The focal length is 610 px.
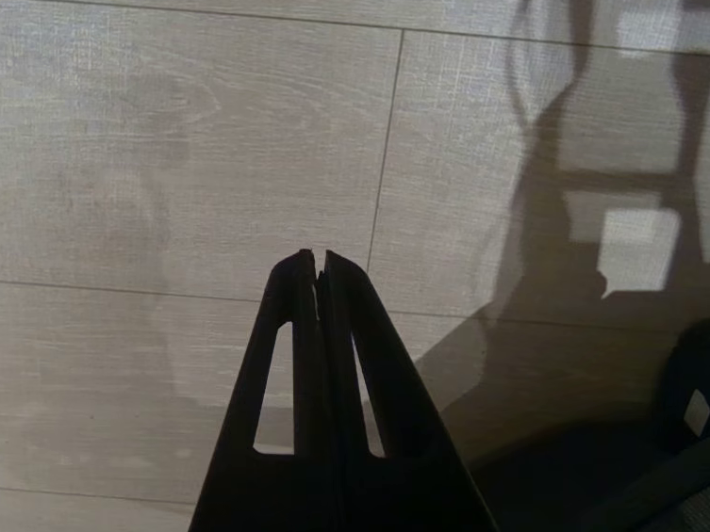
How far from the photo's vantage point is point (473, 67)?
420 mm

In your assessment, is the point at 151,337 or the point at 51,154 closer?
the point at 51,154

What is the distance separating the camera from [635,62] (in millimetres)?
432

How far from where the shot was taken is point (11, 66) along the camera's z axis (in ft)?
1.245

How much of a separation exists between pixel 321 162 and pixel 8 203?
22.5 cm

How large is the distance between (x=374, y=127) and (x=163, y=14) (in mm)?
155

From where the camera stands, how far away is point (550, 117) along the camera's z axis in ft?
1.436

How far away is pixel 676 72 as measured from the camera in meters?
0.438

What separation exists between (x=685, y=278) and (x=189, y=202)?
0.369m

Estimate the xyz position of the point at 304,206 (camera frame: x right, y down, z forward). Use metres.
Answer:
(-0.037, -0.042, 0.437)

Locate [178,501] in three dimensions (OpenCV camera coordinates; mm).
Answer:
(-154, 207, 511)

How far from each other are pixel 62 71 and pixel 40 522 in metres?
0.391

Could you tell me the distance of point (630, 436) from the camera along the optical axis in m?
0.520

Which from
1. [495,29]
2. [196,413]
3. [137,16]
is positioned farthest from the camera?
[196,413]

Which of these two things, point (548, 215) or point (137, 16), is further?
point (548, 215)

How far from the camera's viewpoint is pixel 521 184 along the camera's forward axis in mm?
452

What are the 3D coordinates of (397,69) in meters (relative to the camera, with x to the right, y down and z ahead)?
(0.026, -0.128, 0.414)

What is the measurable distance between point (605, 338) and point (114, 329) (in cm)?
38.0

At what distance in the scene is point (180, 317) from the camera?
17.85 inches

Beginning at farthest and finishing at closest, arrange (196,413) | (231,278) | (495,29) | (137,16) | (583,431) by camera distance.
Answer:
(583,431) > (196,413) > (231,278) > (495,29) > (137,16)

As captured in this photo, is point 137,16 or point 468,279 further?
point 468,279

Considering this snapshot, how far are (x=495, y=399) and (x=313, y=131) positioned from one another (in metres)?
0.260

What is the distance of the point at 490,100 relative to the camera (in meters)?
0.429
